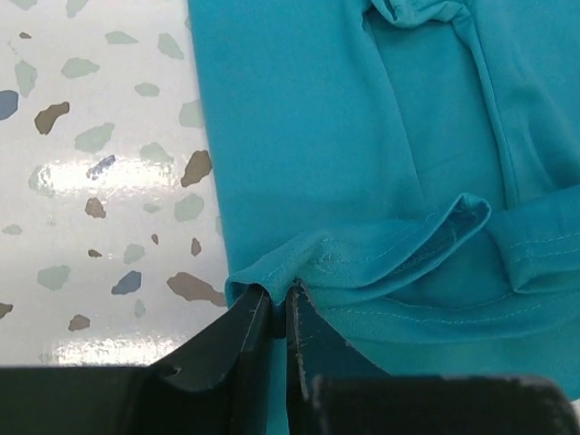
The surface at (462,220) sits 176mm from the camera.
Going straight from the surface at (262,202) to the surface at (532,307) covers 134mm.
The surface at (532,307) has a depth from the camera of 190mm.
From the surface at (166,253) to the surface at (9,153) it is 88mm.
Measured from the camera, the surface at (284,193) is 212mm away.
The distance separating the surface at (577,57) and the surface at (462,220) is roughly 130mm.
